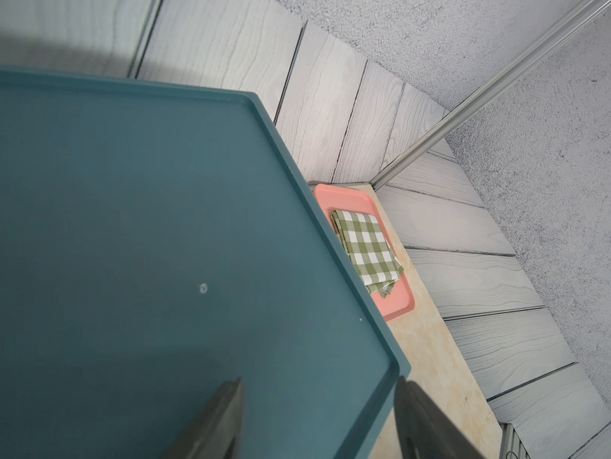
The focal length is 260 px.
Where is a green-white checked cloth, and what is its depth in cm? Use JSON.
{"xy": [378, 266], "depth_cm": 55.1}
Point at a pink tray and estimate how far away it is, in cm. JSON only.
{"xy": [335, 198], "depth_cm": 57.4}
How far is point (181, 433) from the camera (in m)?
0.090
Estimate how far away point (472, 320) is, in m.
0.694
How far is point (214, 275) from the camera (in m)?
0.122
